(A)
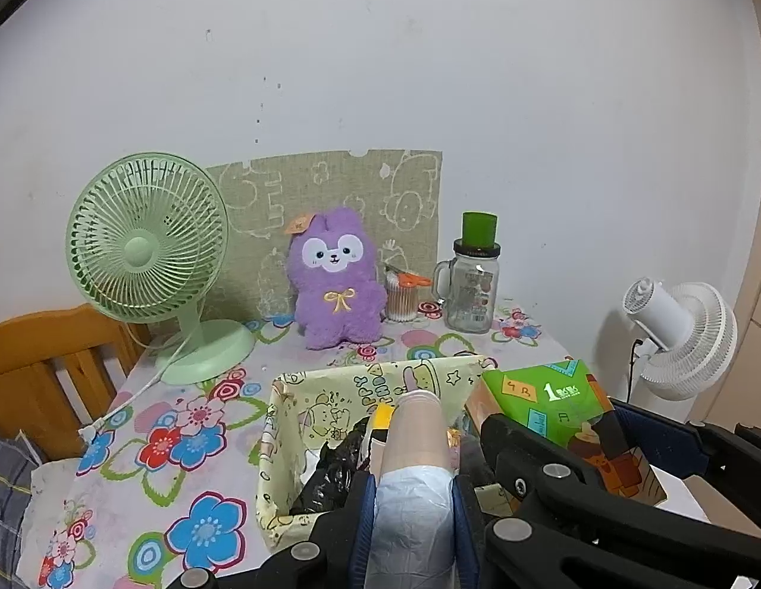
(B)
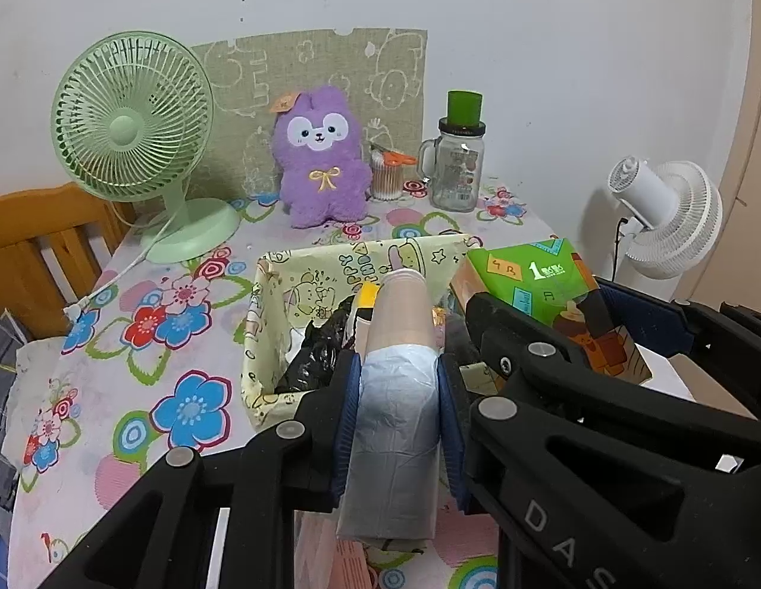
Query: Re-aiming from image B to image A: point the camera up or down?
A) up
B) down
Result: A
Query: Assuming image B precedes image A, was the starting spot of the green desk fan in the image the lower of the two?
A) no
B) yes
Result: A
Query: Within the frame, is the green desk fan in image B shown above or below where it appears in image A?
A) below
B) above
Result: B
